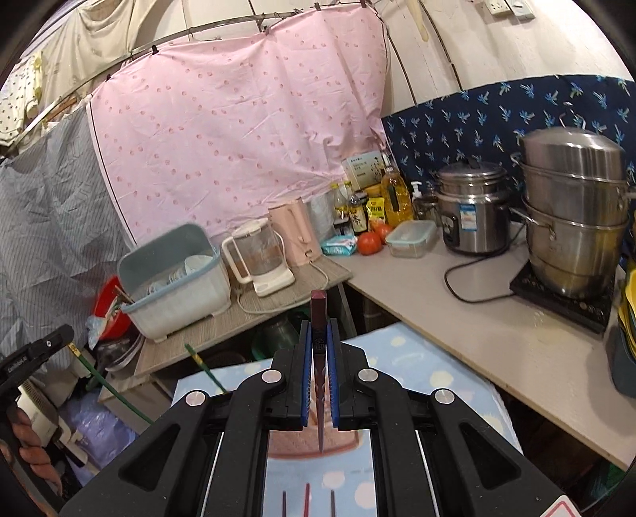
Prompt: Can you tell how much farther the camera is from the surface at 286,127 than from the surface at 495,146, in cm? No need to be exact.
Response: ~32 centimetres

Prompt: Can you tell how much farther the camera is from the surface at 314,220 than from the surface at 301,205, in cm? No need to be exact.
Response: ~29 centimetres

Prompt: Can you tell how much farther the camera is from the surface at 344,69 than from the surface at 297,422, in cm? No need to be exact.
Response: ~81 centimetres

